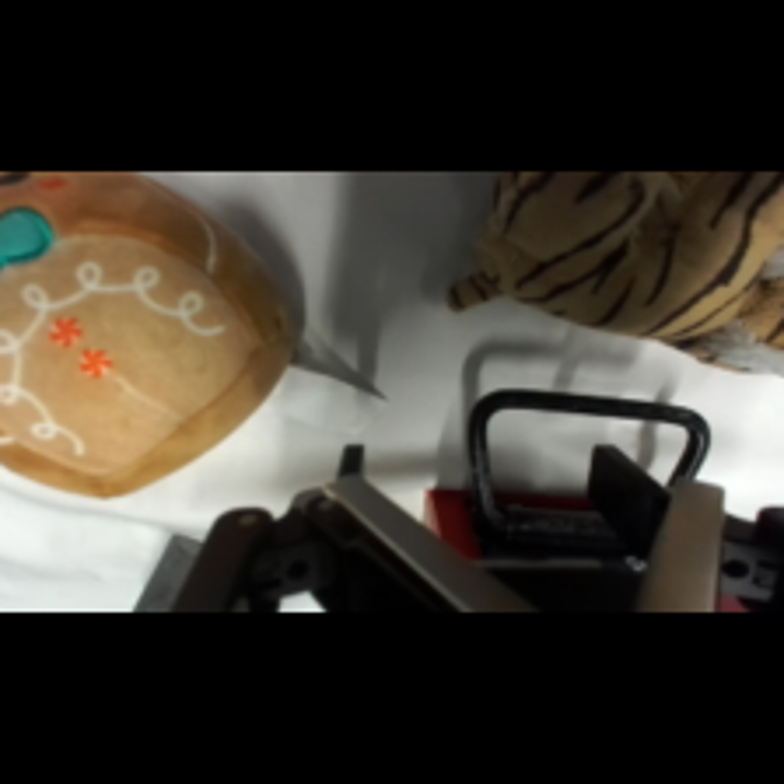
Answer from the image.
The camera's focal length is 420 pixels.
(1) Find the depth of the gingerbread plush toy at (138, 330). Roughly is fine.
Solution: The depth is 11 cm.
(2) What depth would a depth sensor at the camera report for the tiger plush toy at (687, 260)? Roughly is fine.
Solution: Roughly 12 cm from the viewpoint.
